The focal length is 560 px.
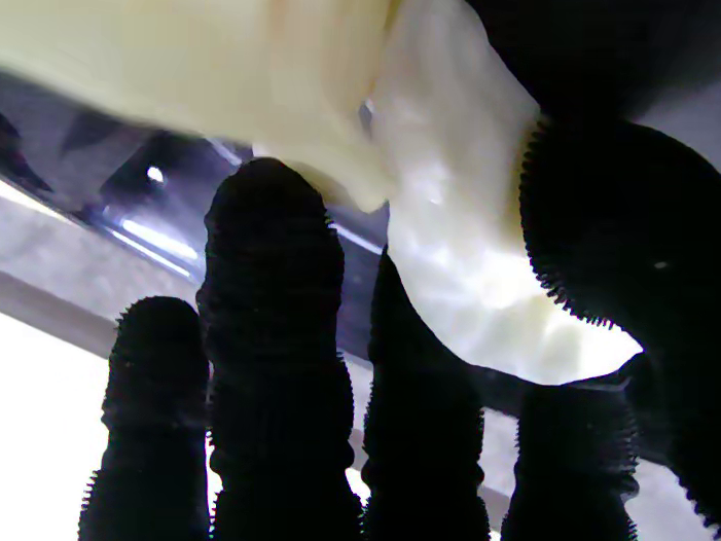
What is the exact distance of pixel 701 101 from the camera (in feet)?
0.218

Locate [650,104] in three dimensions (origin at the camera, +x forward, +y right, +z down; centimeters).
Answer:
(7.0, 3.8, -2.2)

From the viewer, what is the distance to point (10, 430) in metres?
0.354

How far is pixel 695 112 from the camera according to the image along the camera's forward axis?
2.70 inches

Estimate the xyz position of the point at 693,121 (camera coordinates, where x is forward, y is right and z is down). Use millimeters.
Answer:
(70, 44, -20)

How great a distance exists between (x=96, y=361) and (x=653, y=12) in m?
0.383

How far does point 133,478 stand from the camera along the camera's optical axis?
103 millimetres

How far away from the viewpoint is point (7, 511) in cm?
33.8

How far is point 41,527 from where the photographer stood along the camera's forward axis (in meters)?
0.337

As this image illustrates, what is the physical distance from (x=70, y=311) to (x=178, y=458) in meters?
0.319

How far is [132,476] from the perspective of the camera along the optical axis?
4.08 inches

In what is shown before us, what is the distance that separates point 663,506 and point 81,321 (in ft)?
1.365

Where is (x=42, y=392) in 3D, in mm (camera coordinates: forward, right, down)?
(364, -190, 75)

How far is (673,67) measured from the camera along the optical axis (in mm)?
64

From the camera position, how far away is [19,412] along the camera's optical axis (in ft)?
1.177
